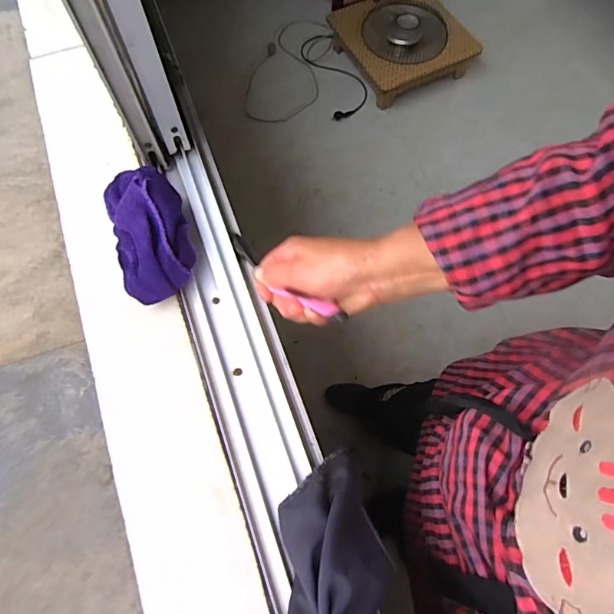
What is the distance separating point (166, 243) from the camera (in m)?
0.409

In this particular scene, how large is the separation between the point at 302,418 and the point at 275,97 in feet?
5.455

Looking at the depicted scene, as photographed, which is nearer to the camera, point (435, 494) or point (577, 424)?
point (577, 424)

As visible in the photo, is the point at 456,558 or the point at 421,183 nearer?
the point at 456,558

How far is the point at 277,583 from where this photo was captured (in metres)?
0.348

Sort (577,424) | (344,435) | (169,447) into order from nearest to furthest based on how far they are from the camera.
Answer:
(577,424), (169,447), (344,435)

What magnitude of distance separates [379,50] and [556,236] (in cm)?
162.5

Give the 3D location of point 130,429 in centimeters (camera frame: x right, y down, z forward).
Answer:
(-15.8, 11.0, 39.3)

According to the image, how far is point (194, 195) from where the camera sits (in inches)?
18.46

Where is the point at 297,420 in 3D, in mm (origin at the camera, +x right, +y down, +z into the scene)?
(-8, 101, 388)

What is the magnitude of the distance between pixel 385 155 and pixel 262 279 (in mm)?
1403

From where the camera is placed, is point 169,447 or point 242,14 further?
point 242,14

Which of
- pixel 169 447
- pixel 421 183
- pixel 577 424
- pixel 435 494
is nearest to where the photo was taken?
pixel 577 424

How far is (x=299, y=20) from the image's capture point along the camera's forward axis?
1.879 m

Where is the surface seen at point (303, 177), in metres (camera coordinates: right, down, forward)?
(-0.013, -0.478, 1.617)

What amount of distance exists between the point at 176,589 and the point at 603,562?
300mm

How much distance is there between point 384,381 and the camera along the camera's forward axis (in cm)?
138.5

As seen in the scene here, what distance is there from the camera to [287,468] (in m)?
0.371

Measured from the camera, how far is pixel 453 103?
168.7cm

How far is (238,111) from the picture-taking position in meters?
1.699

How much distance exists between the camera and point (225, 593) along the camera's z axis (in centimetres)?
35.0

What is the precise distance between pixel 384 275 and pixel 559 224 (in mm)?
127

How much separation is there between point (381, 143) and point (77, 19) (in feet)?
4.850
